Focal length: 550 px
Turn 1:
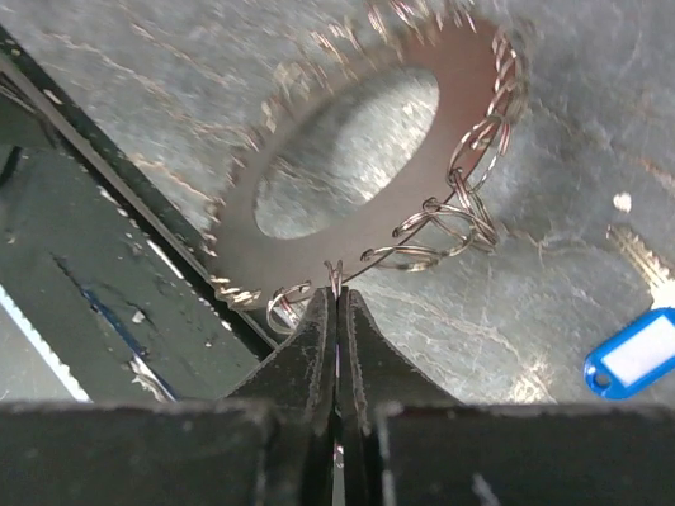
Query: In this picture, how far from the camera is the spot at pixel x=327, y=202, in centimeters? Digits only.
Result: 27.0
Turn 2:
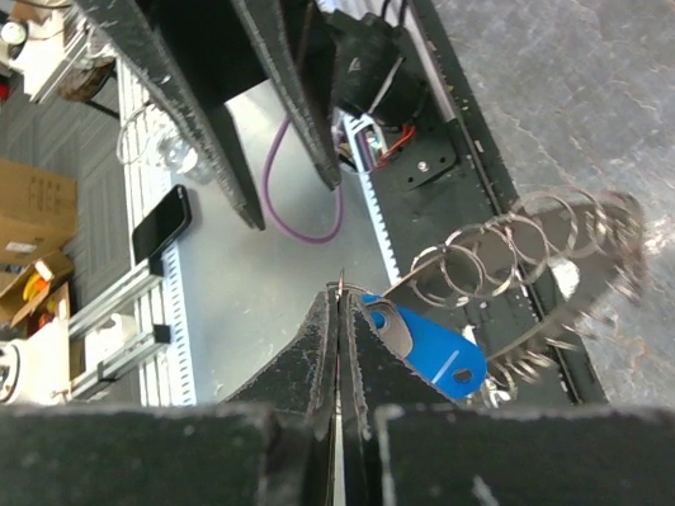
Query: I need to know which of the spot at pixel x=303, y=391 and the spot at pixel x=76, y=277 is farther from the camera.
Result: spot at pixel x=76, y=277
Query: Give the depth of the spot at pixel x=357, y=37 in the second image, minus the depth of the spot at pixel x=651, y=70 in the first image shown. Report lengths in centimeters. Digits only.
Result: 27.3
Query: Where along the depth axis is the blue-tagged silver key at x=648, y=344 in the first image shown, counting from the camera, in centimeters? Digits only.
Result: 21.3
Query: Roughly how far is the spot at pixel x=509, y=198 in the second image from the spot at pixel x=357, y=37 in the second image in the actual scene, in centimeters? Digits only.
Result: 20.3
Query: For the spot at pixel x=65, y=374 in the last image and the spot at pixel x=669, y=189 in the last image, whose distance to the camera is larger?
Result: spot at pixel x=65, y=374 in the last image
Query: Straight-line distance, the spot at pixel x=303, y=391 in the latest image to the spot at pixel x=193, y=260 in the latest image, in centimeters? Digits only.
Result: 75.0
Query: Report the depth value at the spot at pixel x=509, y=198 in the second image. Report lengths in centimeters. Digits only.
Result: 51.0
